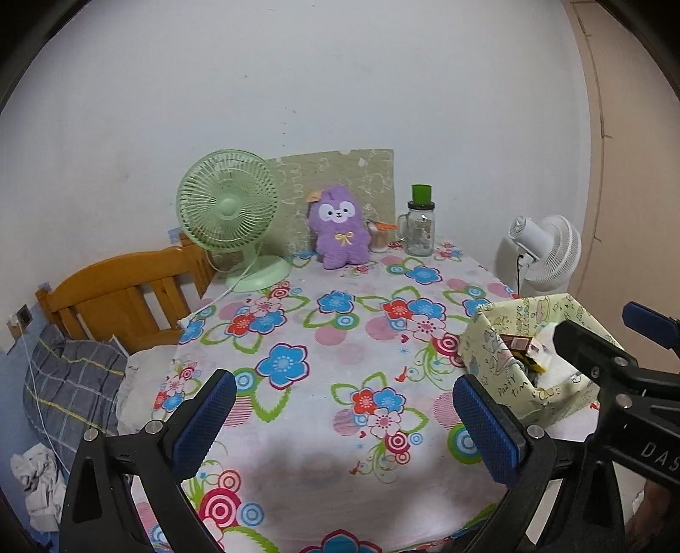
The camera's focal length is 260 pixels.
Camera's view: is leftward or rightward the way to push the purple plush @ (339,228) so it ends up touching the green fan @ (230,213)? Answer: leftward
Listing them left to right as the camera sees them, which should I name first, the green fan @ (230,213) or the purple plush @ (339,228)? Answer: the green fan
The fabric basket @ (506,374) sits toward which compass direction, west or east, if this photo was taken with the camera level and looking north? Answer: east
